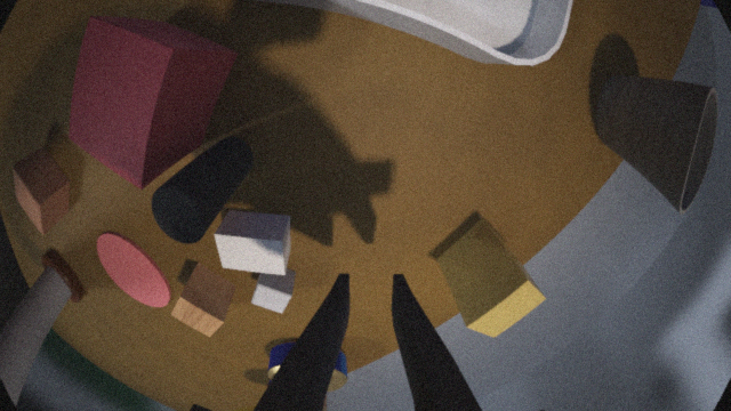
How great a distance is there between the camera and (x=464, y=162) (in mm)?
141

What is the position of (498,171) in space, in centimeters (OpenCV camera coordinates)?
(8.6, -2.2, 14.7)

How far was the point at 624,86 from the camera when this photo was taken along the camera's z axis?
95 millimetres

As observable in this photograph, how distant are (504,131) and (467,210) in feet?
0.189

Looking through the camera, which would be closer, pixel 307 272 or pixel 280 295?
pixel 280 295

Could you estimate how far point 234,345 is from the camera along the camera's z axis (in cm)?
22.8

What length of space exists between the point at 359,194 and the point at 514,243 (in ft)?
0.452

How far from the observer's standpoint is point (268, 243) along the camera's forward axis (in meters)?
0.127

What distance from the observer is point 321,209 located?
149 millimetres

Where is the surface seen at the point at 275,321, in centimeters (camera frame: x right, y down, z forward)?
(-8.2, 10.7, 20.4)

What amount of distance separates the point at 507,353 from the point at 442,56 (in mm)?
2937

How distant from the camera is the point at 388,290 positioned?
0.631 feet

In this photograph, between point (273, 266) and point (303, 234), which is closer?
point (273, 266)

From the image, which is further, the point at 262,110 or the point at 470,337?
the point at 470,337

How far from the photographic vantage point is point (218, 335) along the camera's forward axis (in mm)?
217

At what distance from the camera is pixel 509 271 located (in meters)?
0.124

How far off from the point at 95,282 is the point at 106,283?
0.034m
